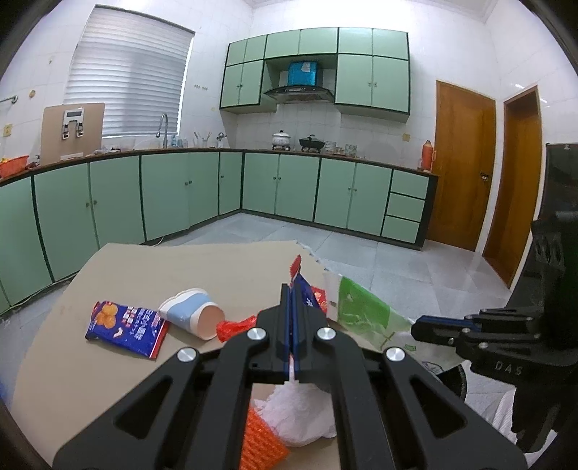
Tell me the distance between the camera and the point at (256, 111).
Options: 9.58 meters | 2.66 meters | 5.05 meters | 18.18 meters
2.66 meters
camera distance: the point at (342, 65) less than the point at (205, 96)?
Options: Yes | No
Yes
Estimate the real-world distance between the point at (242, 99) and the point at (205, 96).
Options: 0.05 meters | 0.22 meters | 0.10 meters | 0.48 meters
0.48 meters
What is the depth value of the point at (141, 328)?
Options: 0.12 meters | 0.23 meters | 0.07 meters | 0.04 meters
0.23 meters
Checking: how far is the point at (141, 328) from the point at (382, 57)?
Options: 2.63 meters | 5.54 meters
2.63 meters
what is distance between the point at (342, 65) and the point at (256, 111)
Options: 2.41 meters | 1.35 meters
1.35 meters
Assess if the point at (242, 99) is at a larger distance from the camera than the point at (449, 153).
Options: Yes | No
Yes
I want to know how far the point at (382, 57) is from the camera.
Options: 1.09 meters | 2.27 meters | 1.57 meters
1.57 meters
